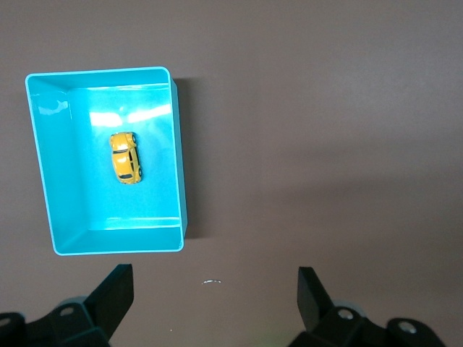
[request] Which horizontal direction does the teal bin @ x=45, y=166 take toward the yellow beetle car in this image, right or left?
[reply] Right
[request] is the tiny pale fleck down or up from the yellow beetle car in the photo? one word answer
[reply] Down
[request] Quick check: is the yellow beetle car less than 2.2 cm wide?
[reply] No
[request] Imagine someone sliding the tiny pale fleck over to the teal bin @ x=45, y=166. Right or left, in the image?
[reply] Left
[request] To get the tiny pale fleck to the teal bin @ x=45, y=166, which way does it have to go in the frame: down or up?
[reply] Up
